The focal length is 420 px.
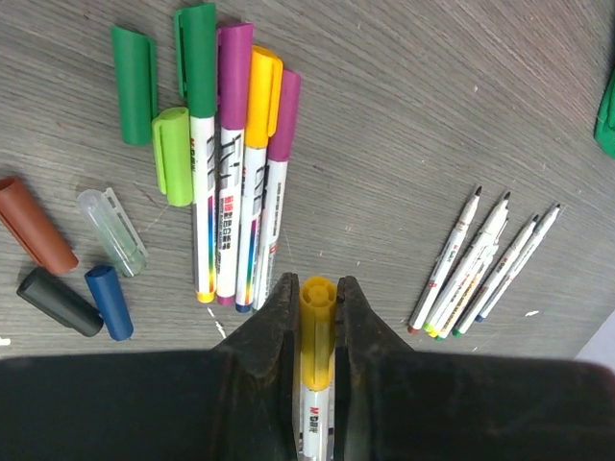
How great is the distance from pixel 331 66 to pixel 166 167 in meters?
0.089

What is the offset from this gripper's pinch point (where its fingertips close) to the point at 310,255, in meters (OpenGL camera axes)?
(0.000, 0.003, -0.104)

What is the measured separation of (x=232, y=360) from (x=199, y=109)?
0.150 metres

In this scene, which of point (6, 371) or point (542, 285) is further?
point (542, 285)

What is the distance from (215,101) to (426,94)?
12.3cm

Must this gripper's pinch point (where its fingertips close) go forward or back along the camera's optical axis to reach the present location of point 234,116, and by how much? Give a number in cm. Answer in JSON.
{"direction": "forward", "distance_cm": 2.6}

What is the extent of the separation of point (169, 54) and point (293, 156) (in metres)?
0.074

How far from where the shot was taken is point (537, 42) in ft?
0.823

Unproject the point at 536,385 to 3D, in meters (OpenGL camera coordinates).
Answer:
(0.018, -0.012, -0.032)

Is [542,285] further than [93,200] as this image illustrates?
Yes

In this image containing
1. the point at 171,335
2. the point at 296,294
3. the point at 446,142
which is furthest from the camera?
the point at 446,142

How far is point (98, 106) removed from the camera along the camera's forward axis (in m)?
0.159

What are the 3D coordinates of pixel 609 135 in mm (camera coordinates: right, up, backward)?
(252, 79, -335)

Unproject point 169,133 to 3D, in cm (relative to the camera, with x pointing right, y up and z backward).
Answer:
(-5.4, 3.8, -16.6)

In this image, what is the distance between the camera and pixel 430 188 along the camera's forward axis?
0.273m

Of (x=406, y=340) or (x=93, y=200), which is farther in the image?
(x=406, y=340)

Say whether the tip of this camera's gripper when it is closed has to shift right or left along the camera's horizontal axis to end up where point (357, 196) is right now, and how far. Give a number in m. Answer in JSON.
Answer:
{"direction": "right", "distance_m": 0.027}

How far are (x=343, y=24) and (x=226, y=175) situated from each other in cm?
8.6

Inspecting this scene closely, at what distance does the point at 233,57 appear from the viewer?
0.162 metres

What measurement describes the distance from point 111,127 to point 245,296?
0.360 feet

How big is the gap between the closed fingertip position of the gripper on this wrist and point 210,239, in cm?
7.3

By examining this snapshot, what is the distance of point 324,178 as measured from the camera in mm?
227

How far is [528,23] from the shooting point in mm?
239

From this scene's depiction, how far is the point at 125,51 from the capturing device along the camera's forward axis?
0.145 m

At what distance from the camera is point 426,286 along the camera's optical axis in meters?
0.331

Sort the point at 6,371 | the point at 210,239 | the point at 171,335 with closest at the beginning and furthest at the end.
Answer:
the point at 6,371, the point at 210,239, the point at 171,335

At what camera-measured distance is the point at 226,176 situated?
0.189 metres
